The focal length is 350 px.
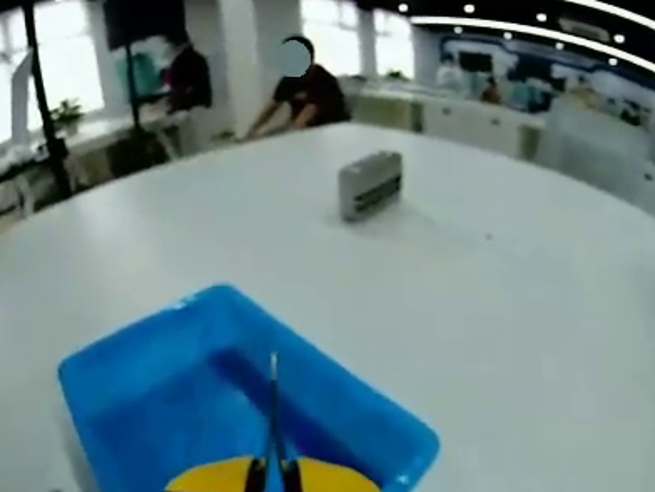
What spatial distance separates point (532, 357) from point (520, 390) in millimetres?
40

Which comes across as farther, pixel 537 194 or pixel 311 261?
pixel 537 194

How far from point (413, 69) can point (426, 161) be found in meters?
6.158

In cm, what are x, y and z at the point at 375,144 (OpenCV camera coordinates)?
(12.4, -25.3, 86.0)

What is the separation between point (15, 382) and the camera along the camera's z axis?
18.5cm

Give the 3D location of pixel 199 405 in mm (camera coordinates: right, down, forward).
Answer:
(-77, 98, 192)

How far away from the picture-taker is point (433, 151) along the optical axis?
2.664ft

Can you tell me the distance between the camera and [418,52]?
5661 millimetres

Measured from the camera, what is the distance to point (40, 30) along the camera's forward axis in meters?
2.275

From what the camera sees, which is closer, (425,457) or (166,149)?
(425,457)

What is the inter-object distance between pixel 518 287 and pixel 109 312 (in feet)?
1.291

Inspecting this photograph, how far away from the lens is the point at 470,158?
78.0 centimetres

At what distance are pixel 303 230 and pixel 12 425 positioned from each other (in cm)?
35.7

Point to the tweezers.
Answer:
(273, 402)

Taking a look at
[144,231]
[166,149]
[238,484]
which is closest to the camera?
[238,484]

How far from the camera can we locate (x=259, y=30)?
125.08 inches

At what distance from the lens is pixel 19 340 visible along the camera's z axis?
0.750 ft

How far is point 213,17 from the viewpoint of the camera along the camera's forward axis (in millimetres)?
3658
